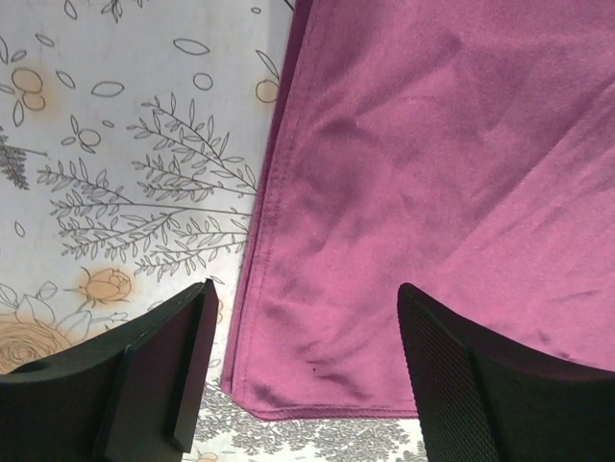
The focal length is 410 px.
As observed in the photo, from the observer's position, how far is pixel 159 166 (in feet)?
0.505

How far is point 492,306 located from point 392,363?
0.200 ft

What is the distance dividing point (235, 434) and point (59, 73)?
0.201 meters

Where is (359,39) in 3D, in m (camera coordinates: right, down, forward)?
(0.018, -0.066, 0.142)

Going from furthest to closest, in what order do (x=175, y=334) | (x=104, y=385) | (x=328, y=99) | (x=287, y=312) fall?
(x=287, y=312) > (x=328, y=99) > (x=175, y=334) > (x=104, y=385)

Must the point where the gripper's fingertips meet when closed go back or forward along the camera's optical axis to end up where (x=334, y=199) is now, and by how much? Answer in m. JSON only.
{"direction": "forward", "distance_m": 0.022}

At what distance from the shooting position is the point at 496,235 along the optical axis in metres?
0.191

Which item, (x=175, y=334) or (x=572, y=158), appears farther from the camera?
(x=572, y=158)

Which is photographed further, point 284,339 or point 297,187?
point 284,339

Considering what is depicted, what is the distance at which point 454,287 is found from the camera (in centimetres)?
20.4

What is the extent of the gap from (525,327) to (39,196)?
24.0 centimetres

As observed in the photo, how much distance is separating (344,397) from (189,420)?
0.444 feet

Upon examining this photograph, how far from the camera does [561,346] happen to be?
23.7 cm

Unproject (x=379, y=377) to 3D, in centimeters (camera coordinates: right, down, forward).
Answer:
(4.0, 8.2, 22.9)

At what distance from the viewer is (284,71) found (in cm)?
14.4

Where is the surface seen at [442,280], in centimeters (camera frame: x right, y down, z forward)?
(6.6, 2.4, 20.0)

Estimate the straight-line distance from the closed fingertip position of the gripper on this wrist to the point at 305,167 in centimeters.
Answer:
4.7

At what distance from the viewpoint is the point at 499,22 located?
145 millimetres

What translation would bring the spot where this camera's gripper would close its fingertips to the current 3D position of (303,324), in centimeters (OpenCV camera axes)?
(-0.1, 2.5, 5.3)

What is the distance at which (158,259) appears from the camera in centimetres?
17.3

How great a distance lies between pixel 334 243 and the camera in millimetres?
181

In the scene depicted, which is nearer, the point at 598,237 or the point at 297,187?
the point at 297,187

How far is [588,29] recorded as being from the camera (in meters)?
0.150

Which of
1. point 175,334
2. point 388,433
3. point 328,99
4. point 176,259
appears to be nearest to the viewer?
point 175,334

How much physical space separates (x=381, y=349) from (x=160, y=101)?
159mm

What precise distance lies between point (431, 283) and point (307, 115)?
0.103 metres

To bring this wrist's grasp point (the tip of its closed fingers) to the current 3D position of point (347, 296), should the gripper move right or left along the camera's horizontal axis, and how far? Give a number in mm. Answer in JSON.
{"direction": "right", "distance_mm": 20}
